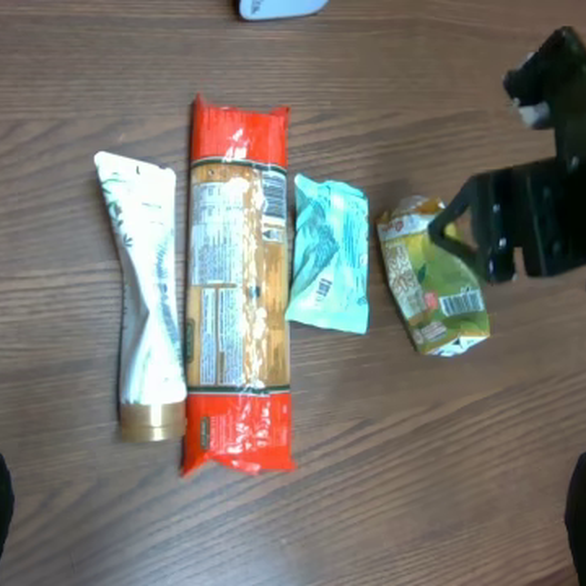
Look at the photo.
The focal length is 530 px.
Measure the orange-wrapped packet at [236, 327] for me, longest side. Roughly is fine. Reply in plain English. around 287 millimeters
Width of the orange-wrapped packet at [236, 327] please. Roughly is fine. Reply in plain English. roughly 78 millimeters
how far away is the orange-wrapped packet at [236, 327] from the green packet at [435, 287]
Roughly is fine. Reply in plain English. Somewhere around 176 millimeters.
